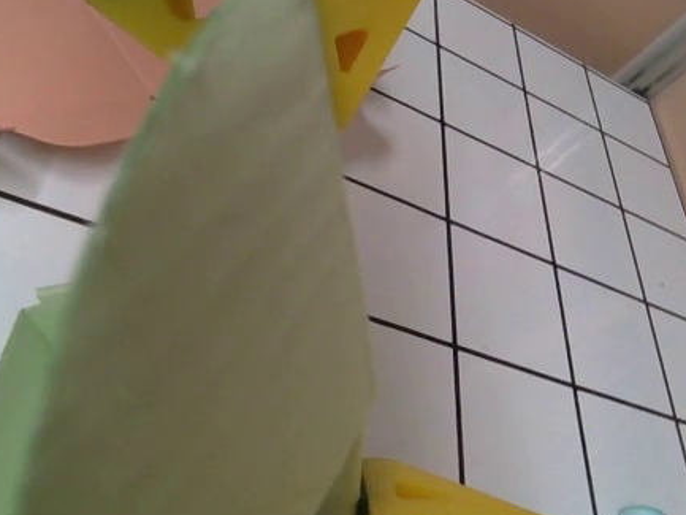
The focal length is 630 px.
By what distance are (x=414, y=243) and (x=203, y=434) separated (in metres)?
0.364

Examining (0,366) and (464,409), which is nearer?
(0,366)

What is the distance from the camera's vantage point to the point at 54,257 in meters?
0.288

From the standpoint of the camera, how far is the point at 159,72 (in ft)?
1.233

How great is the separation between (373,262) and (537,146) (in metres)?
0.249

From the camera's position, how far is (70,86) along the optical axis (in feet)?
1.087

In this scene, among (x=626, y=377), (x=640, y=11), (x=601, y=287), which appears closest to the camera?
(x=626, y=377)

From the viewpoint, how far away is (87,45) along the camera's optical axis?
0.356 metres

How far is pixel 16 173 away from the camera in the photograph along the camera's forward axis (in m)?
0.298

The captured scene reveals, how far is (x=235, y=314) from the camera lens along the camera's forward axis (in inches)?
2.44

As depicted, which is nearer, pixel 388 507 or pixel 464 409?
pixel 388 507

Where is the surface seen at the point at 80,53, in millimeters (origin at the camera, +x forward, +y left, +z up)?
(350, 151, 117)

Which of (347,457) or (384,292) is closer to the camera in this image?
(347,457)

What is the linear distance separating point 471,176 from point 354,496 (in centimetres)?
42.5

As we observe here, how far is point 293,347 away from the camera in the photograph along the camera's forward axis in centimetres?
7.2

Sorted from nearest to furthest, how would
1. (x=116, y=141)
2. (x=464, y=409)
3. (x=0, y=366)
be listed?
(x=0, y=366) < (x=116, y=141) < (x=464, y=409)

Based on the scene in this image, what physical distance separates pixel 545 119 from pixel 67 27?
16.65 inches

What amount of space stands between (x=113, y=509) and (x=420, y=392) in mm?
318

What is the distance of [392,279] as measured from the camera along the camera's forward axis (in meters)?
0.393

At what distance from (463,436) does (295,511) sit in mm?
299

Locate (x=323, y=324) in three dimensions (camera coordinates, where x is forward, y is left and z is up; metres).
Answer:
(0.077, 0.002, -0.008)

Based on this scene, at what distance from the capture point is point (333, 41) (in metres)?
0.089

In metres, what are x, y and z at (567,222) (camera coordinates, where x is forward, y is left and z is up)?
(0.527, -0.185, 0.029)
